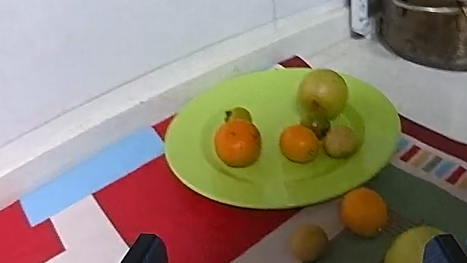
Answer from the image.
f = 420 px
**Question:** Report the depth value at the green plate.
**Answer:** About 346 mm.

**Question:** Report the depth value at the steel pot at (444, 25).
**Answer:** About 467 mm.

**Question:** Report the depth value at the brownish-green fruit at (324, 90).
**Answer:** About 391 mm.

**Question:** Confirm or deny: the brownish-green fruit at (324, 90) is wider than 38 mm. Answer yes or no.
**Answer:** Yes

